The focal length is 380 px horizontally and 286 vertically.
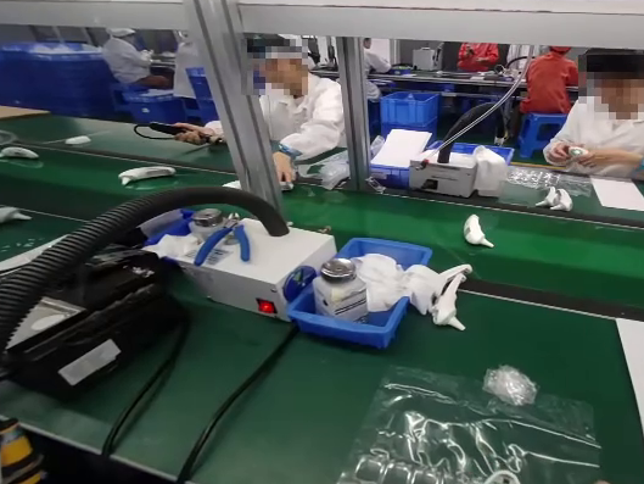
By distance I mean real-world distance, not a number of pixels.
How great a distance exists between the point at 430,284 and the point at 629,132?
37.53 inches

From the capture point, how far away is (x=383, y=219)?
1.019m

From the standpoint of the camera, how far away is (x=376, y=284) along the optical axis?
1.912ft

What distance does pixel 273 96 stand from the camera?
56.03 inches

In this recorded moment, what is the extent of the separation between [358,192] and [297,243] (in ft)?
1.480

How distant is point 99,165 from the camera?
1.412 m

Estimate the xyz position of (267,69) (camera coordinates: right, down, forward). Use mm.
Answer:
(-187, -799, 1355)

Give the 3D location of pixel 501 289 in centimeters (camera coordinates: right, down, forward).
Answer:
(27.8, 10.4, 56.4)

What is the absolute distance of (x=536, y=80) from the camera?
2.651 meters

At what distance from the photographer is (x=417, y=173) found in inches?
34.99

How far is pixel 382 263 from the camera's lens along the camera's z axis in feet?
2.028

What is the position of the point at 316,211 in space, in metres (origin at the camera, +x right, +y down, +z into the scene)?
(-0.015, -0.169, 1.625)

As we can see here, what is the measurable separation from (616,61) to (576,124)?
0.342m

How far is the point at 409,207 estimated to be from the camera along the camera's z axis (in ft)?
3.089

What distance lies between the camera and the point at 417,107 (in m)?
3.028
